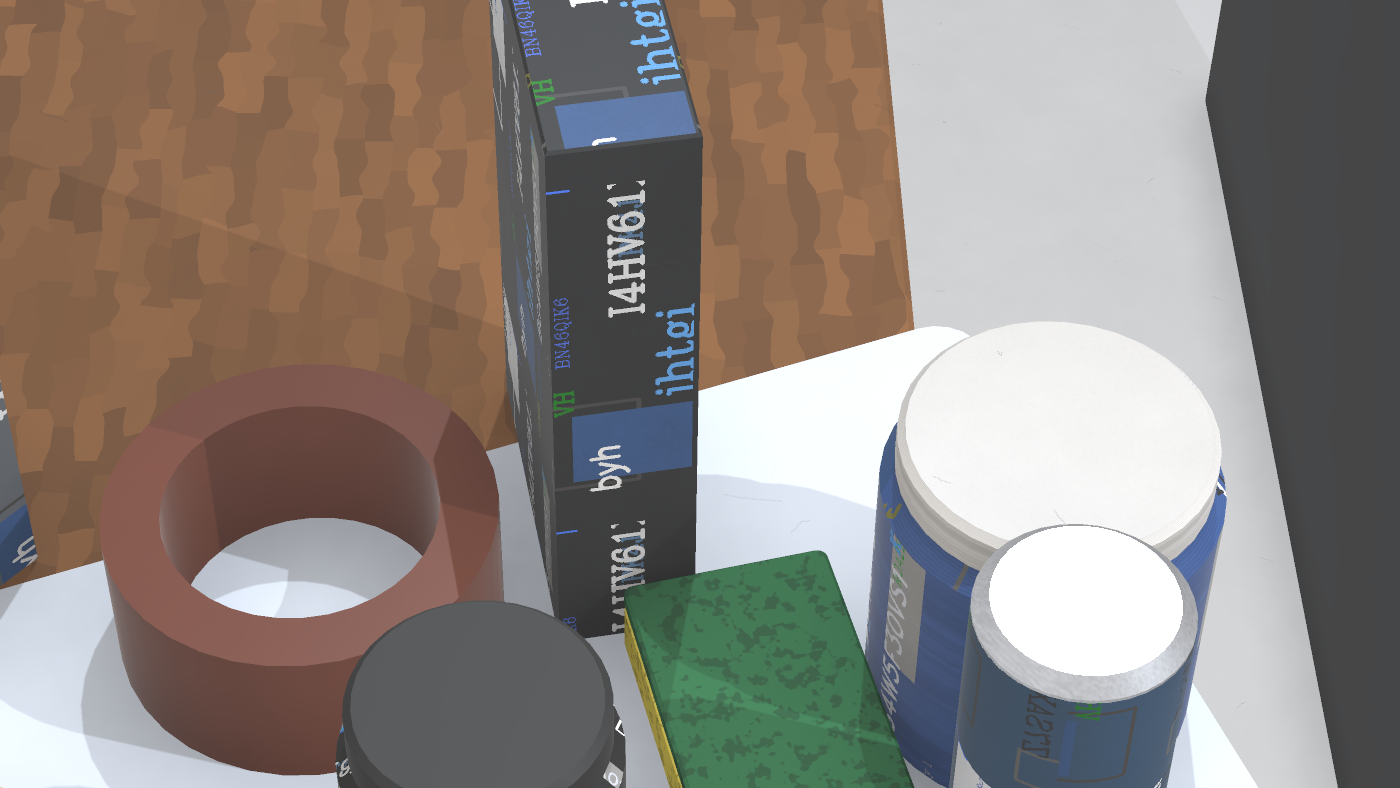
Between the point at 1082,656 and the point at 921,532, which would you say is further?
the point at 921,532

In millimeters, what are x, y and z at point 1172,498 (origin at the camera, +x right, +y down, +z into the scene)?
(118, 26, 821)

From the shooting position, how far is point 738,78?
1.086m

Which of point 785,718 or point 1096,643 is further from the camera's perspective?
point 785,718

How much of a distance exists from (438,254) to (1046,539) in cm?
31.1

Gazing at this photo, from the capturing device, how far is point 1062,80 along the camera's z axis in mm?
2422

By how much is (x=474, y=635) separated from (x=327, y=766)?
0.429ft

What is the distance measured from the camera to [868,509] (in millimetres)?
959

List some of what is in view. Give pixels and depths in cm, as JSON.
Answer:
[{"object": "box", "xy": [600, 291], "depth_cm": 82.3}]

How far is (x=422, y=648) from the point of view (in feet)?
2.538

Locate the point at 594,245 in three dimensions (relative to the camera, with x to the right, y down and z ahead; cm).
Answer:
(-2.6, -3.7, 81.1)

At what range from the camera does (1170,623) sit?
0.760 m

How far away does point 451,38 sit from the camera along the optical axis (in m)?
1.098

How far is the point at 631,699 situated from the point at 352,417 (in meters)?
0.111

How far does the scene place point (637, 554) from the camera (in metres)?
0.901

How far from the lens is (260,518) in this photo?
0.948 m

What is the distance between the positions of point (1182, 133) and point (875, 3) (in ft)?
4.284

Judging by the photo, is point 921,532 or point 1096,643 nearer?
point 1096,643
